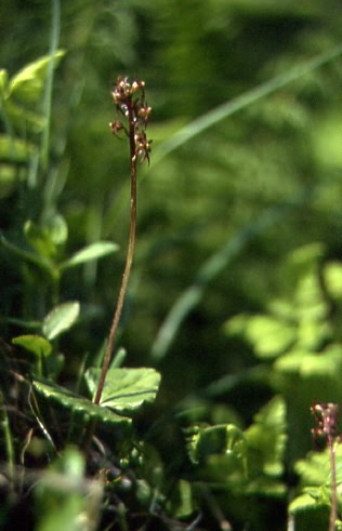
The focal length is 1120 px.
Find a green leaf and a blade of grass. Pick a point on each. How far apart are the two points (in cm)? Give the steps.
Green leaf: at (78, 402), depth ≈ 26.2 cm
Blade of grass: at (214, 270), depth ≈ 38.2 cm
Gap in the image plane ≈ 4.8 cm
Depth gap = 38.2 − 26.2 = 12.0 cm
Straight-line distance = √(gap in the image plane² + depth gap²) = √(4.8² + 12.0²) = 12.9 cm
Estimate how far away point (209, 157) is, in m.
0.474
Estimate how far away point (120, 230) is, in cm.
42.3
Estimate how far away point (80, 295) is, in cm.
34.9
